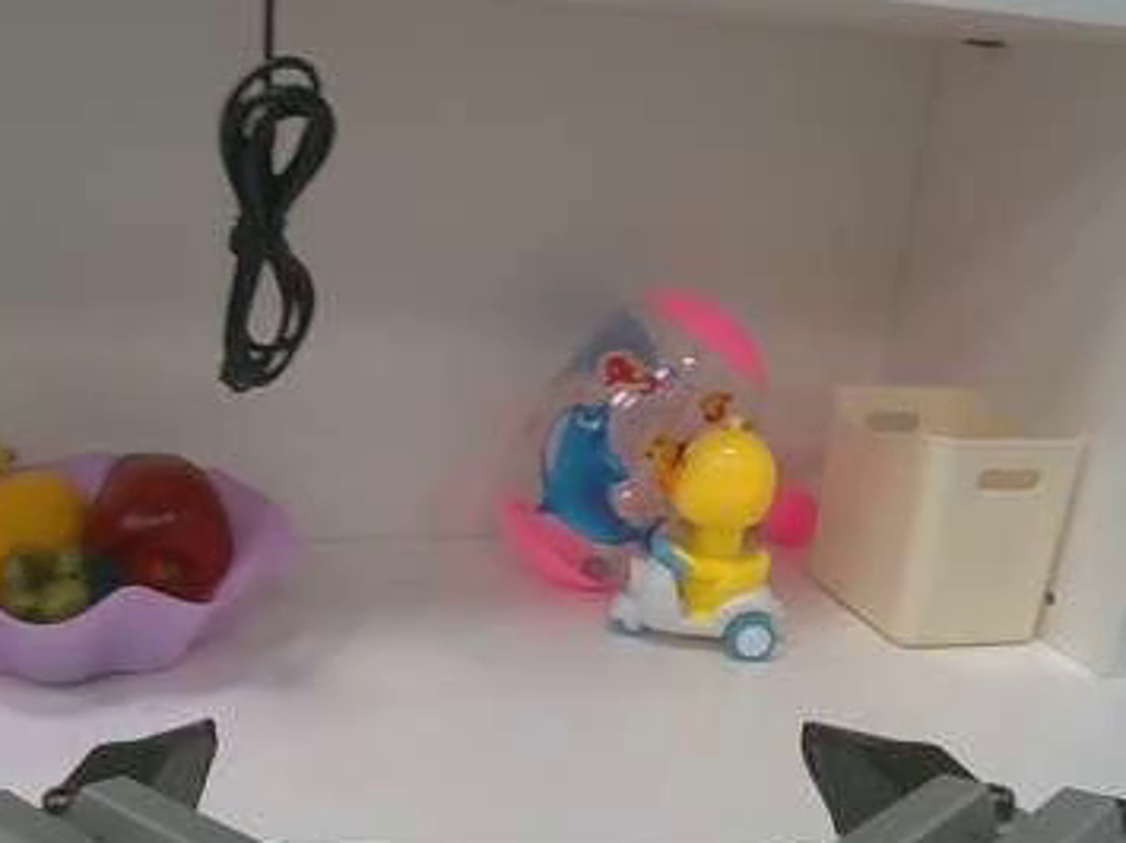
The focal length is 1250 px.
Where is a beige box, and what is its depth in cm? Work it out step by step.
Location: (975, 518)
Edge pixels: (820, 495), (1063, 544)
Span in pixels = √((1063 - 820)² + (544 - 495)²) = 248 px
Actual span ≈ 13.3 cm
Distance from the camera = focal length · actual span / span in pixels = 1250 · 13.3 / 248 = 67.0 cm
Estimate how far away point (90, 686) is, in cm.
57.0
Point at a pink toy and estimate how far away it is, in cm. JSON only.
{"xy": [712, 331], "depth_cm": 68.4}
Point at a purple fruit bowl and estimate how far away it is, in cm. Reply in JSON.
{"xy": [71, 549], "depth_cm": 56.0}
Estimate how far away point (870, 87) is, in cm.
77.3
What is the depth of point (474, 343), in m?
0.759
